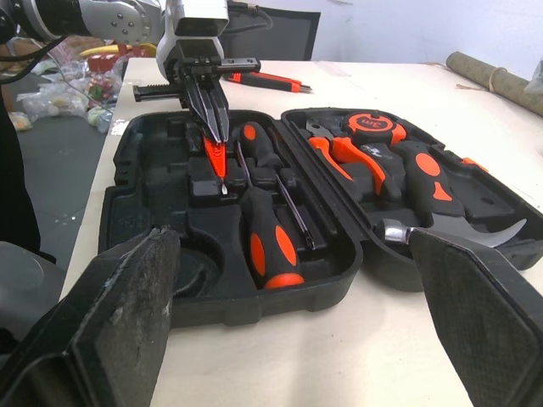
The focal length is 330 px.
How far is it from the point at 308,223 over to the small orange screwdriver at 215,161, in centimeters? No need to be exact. 10
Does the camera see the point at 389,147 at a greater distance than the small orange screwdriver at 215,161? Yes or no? yes
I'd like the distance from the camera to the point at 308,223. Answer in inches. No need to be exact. 9
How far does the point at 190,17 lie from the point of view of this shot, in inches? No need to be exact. 10
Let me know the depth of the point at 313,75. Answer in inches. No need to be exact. 25
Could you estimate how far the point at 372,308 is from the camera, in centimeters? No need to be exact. 20
